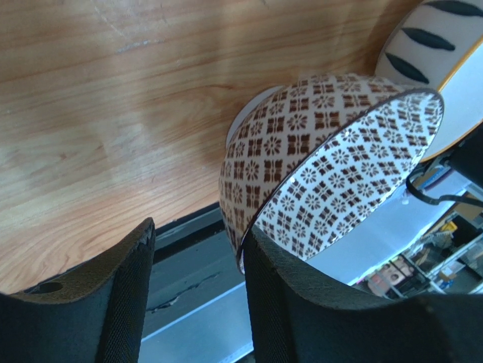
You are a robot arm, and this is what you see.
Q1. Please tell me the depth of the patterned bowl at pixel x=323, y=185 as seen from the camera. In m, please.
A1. 0.192

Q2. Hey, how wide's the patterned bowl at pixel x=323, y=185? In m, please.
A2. 0.096

